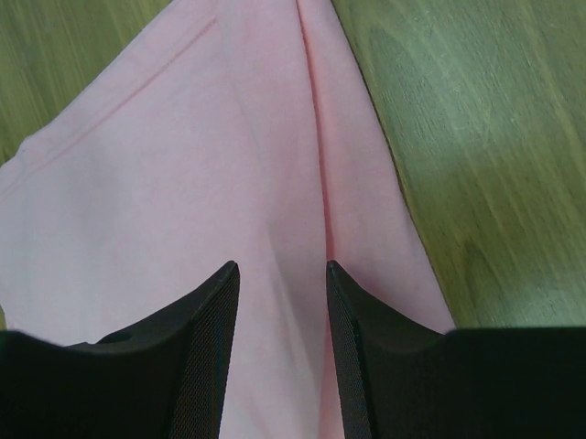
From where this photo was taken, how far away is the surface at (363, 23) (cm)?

14.8 centimetres

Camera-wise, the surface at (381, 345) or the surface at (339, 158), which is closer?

the surface at (381, 345)

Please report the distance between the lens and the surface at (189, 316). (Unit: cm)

8.9 centimetres

